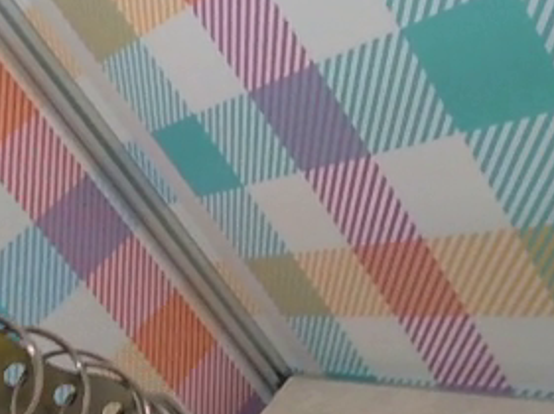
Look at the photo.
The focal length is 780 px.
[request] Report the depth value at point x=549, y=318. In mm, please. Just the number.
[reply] 642
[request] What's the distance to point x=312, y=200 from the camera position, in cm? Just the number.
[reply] 73.1
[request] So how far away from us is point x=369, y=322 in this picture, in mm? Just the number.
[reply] 801
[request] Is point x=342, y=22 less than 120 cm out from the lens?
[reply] Yes.
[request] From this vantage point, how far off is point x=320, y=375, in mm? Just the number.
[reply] 932
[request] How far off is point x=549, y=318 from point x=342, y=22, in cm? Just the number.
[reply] 28.7
